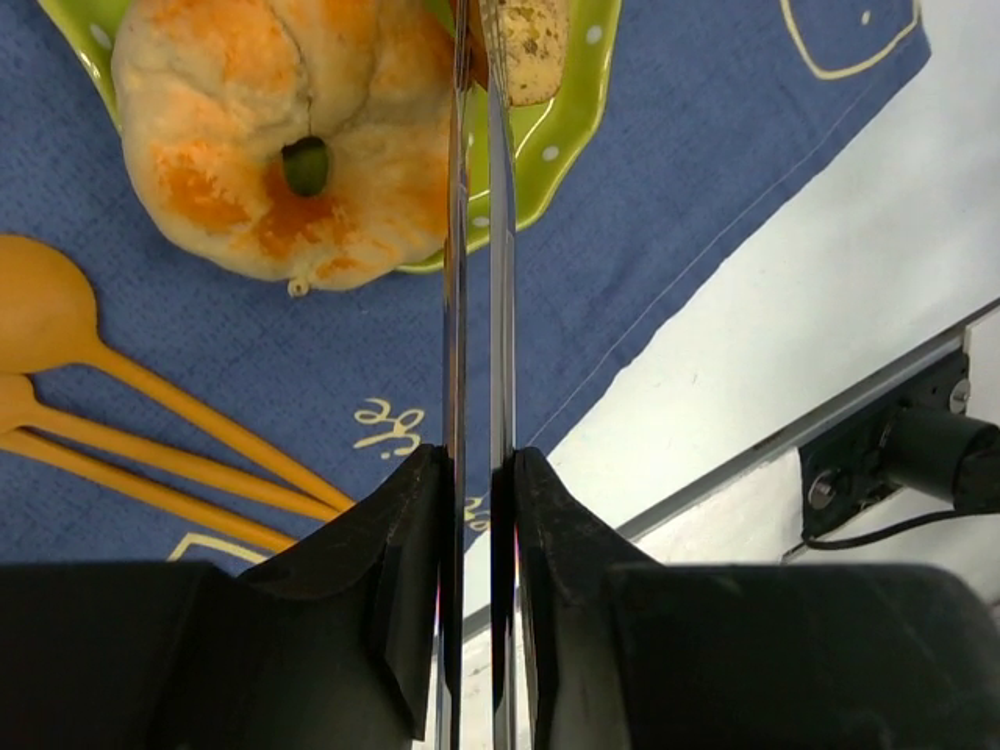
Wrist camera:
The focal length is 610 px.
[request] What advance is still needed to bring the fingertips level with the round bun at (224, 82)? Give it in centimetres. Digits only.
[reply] 7.7
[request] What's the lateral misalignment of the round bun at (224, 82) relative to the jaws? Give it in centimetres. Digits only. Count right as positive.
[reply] -6.6
